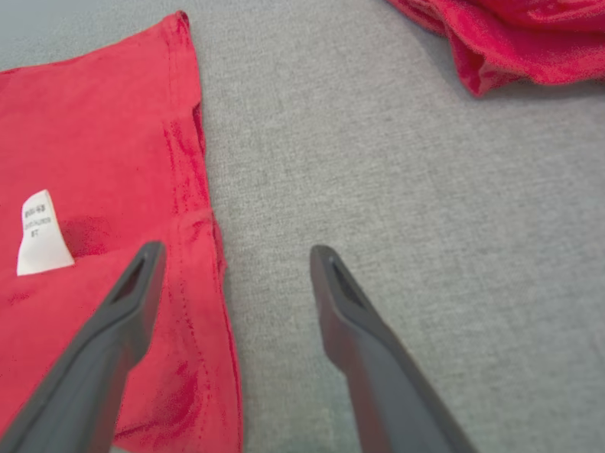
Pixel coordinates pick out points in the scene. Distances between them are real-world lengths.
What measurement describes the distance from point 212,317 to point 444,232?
3.47 inches

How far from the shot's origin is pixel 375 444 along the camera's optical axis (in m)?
0.067

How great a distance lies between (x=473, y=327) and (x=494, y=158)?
0.226 feet

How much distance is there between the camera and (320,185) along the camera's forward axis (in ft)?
0.514

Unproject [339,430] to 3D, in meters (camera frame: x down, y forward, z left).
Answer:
(0.062, 0.115, -0.011)

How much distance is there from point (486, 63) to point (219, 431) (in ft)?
0.540

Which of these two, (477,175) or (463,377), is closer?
(463,377)

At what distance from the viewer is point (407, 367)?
2.83 inches

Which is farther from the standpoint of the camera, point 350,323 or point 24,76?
point 24,76

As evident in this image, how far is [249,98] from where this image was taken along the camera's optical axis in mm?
188

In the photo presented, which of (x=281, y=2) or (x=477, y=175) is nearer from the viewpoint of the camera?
(x=477, y=175)

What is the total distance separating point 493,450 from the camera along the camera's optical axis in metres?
0.111

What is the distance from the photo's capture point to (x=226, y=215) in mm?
153

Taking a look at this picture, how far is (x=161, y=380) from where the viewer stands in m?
0.119

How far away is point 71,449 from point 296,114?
0.157m

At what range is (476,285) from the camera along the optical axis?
0.134 metres

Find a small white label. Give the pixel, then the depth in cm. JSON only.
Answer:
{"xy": [40, 234], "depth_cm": 13.5}

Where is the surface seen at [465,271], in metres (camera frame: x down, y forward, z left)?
(0.015, 0.136, -0.055)
